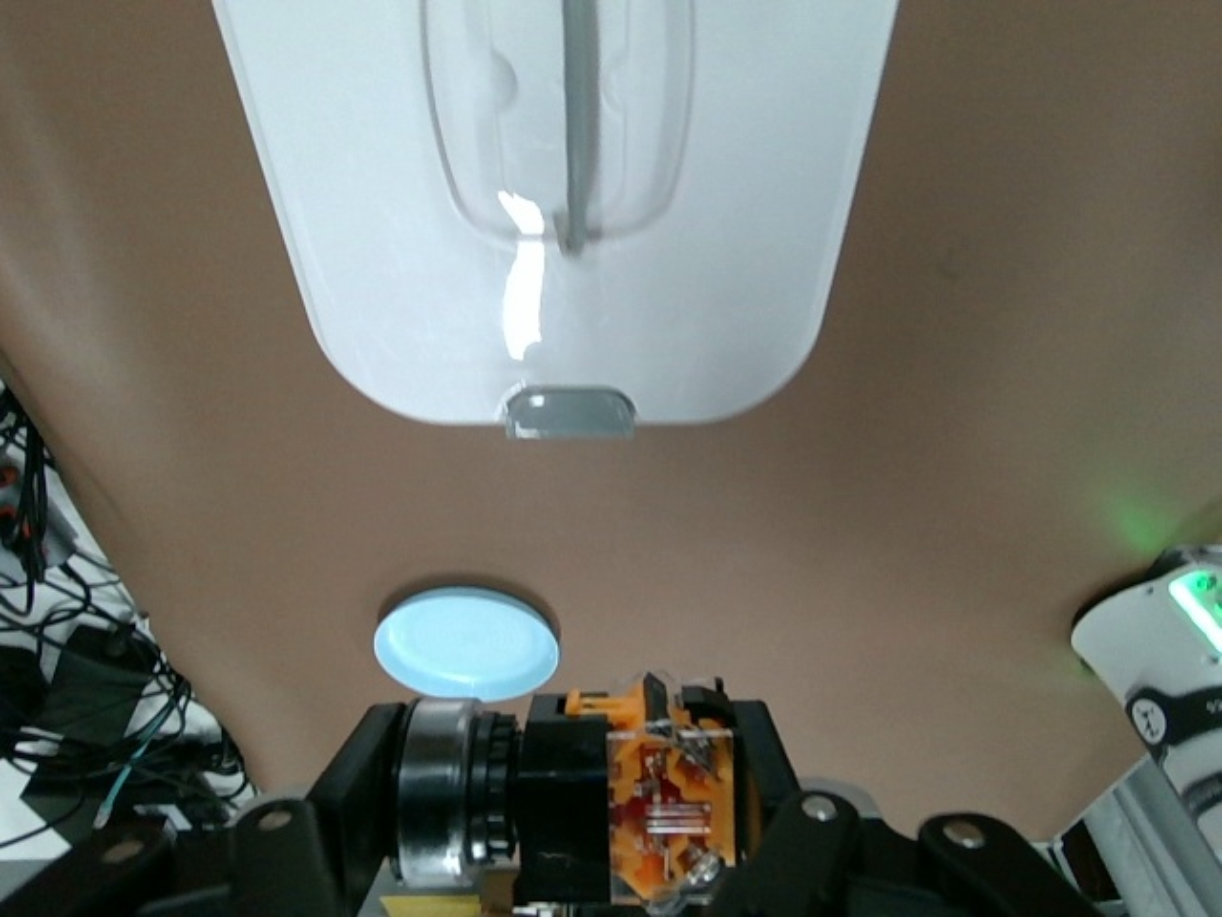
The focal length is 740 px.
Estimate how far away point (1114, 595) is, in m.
0.736
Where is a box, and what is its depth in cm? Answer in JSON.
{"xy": [762, 230], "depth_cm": 30.8}
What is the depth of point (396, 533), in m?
0.654
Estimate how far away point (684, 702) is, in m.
0.146
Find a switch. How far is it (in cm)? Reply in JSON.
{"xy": [661, 801], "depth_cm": 13.6}
